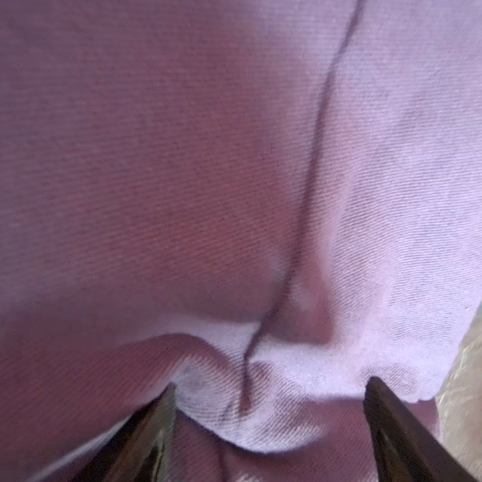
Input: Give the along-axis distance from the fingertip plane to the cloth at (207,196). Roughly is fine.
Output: 1 in
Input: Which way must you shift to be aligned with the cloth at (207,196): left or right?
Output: Left
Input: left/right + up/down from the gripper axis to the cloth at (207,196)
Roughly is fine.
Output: 1 in left, 2 in up
